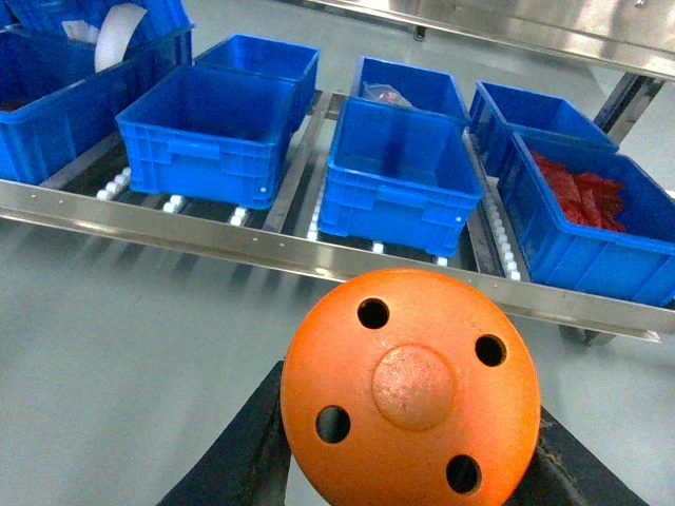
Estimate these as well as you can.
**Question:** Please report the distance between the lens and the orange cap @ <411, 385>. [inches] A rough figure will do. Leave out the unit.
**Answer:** 3

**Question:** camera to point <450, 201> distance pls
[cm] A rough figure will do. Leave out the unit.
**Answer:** 86

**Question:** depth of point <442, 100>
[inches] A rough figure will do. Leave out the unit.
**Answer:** 62

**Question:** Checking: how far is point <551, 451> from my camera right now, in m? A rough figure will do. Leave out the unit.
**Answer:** 0.07

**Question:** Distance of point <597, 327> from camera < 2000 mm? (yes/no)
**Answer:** yes

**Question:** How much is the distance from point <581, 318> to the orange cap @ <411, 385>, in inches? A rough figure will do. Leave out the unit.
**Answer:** 40

